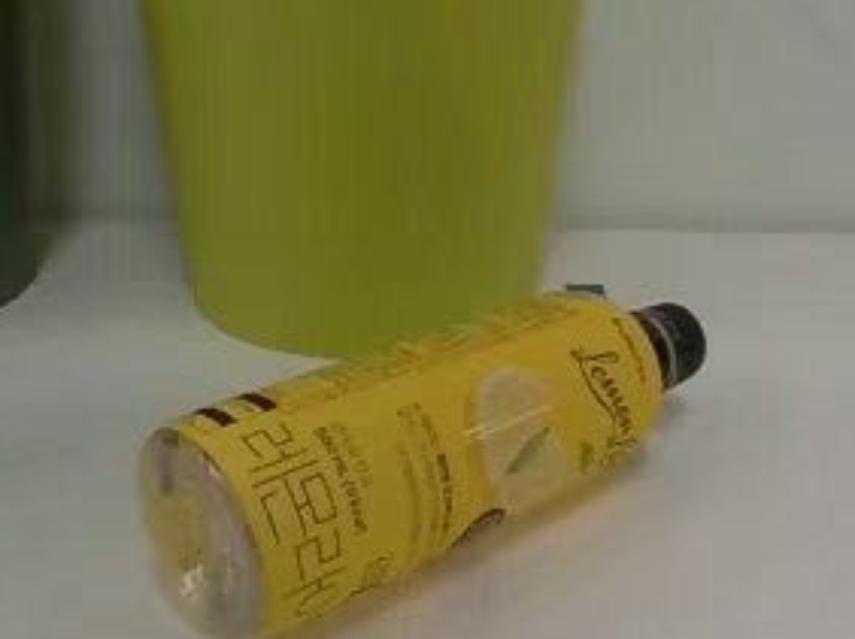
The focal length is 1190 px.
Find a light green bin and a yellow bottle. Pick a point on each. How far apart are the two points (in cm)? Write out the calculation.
Light green bin: at (362, 19), depth ≈ 41.4 cm
Yellow bottle: at (410, 467), depth ≈ 31.9 cm
Offset across the image ≈ 15.6 cm
Depth offset = 41.4 - 31.9 = 9.5 cm
Total distance = √(offset across the image² + depth offset²) = √(15.6² + 9.5²) = 18.3 cm
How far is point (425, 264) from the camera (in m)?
0.474
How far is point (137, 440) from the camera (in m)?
0.421
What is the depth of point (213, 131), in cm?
45.2
